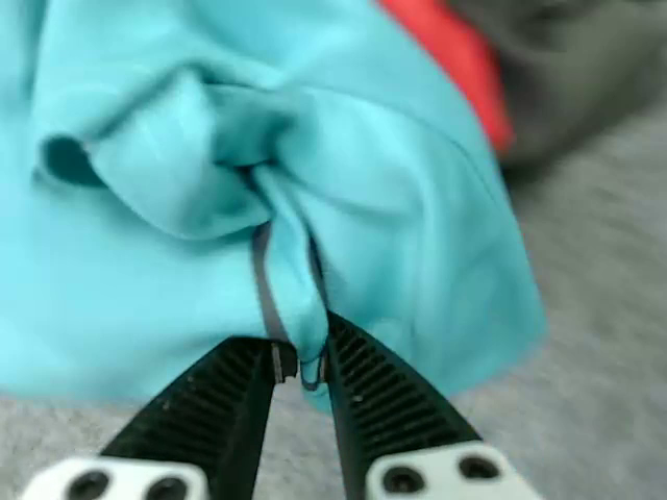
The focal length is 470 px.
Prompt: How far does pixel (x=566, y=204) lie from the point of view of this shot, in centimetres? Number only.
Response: 19.0

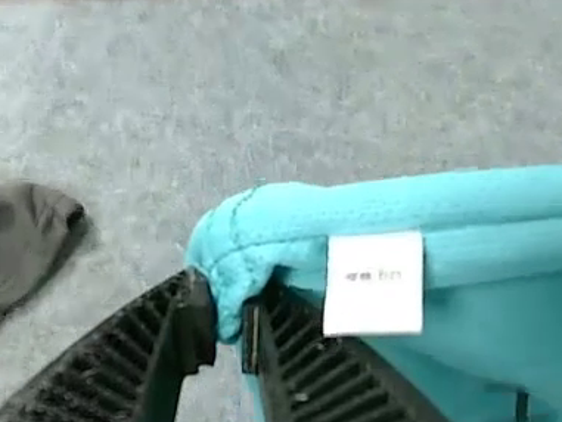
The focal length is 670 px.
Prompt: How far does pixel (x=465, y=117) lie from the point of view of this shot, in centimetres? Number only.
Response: 41.3

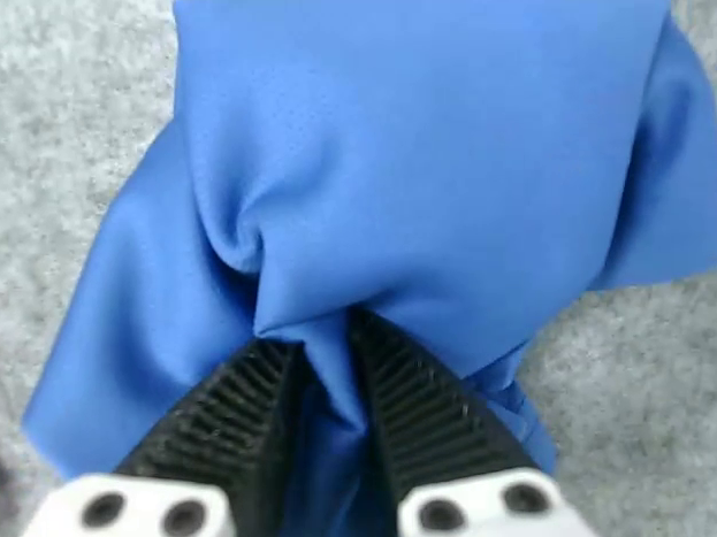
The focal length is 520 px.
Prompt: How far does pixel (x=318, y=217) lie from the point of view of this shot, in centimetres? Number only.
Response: 10.8

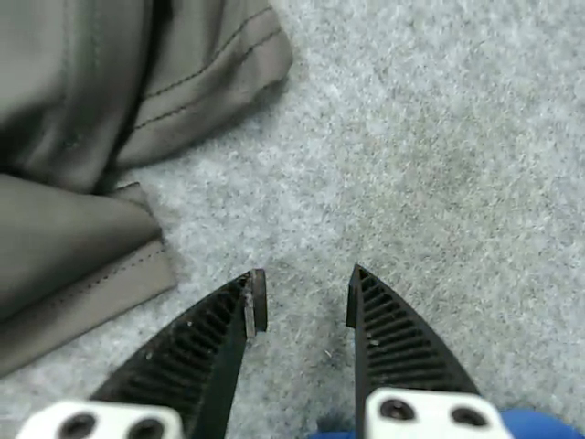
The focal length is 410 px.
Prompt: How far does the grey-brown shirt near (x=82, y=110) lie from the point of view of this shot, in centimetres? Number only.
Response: 10.3

